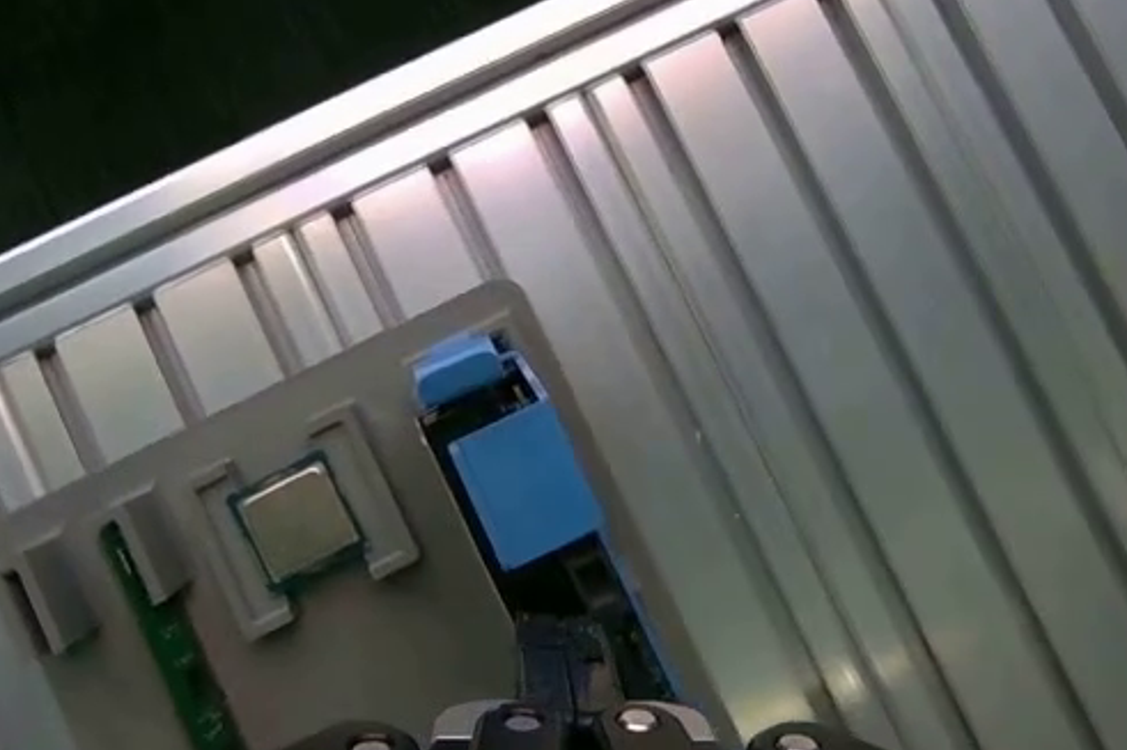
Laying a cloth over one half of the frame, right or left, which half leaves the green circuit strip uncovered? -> right
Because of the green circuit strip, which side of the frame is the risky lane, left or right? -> left
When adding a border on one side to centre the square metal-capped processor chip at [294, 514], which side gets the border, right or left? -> left
